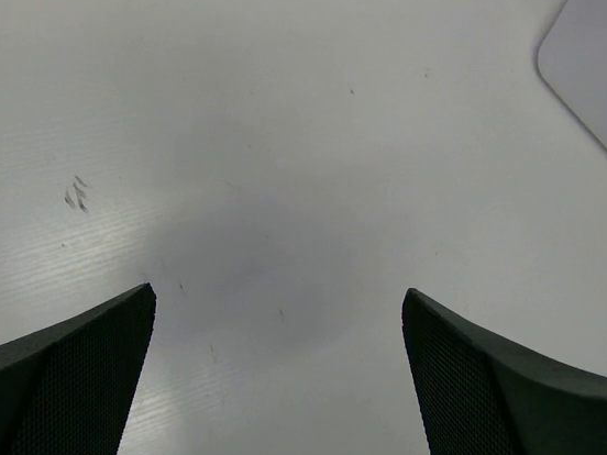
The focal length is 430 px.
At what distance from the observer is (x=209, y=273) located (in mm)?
342

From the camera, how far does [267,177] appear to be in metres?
0.360

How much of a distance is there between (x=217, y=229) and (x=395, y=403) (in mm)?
229

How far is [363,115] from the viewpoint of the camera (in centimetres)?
38.9

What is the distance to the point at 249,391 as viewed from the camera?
351mm

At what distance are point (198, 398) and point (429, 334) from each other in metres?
0.272

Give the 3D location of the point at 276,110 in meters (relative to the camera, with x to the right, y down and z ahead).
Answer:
(-0.023, -0.098, 0.364)

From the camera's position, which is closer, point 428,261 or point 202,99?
point 202,99

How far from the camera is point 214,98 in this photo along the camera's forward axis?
1.139 feet

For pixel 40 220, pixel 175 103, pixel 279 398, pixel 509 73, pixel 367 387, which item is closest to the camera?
pixel 40 220

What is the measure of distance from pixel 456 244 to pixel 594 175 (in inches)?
7.63

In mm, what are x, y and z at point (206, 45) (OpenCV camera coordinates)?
(-78, -146, 346)

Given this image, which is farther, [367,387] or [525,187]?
[525,187]

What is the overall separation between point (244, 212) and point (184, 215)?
0.048 meters

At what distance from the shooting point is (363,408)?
15.10 inches

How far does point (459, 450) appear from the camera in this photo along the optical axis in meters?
0.095

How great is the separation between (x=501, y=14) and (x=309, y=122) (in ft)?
0.794

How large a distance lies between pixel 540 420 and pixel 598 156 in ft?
1.694

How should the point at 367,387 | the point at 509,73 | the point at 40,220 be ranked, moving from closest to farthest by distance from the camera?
the point at 40,220, the point at 367,387, the point at 509,73

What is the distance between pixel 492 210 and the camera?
1.420 ft

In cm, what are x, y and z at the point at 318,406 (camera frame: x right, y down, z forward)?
(1.3, 15.6, 37.0)

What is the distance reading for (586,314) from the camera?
0.471 m

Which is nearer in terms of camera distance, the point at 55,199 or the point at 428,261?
the point at 55,199
